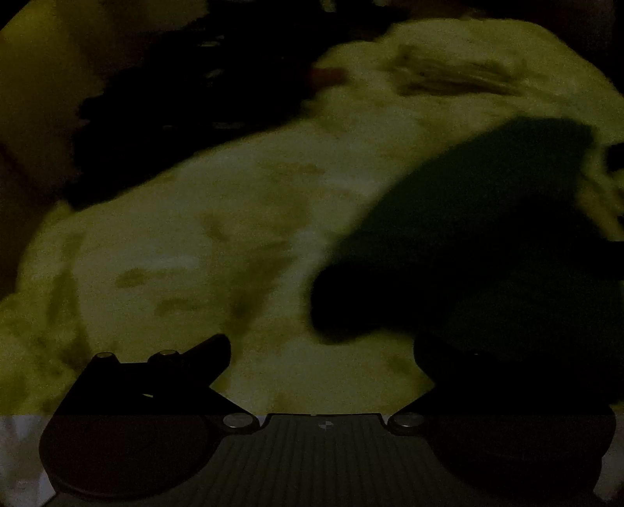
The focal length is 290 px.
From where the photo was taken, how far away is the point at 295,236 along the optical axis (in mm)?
259

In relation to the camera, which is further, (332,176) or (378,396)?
(332,176)

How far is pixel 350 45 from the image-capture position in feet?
2.155

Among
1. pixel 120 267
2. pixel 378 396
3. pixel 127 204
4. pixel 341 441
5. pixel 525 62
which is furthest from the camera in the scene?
pixel 525 62

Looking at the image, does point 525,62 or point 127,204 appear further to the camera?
point 525,62

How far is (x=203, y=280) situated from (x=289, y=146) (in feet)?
0.638

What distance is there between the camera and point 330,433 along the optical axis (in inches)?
2.25

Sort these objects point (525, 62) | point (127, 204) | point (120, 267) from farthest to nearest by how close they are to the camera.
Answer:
1. point (525, 62)
2. point (127, 204)
3. point (120, 267)

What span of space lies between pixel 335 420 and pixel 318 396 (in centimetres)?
12.9

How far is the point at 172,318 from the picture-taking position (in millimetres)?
201

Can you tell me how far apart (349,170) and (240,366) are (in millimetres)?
226

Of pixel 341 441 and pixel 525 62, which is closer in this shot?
pixel 341 441

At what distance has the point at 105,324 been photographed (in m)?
0.192

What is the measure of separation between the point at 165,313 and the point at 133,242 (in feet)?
0.275

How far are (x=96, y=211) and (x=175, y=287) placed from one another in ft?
0.619

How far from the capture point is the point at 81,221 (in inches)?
10.51

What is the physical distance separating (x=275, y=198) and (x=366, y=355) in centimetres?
17.1

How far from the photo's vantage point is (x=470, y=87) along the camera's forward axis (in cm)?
38.0

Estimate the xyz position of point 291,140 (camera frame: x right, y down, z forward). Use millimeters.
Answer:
(-39, -150, 334)

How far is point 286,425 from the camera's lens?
0.060 meters

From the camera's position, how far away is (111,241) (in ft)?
0.758

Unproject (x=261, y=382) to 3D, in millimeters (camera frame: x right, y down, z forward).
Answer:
(-44, 85, 192)

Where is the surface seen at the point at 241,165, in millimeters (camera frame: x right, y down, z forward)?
(-88, -106, 298)
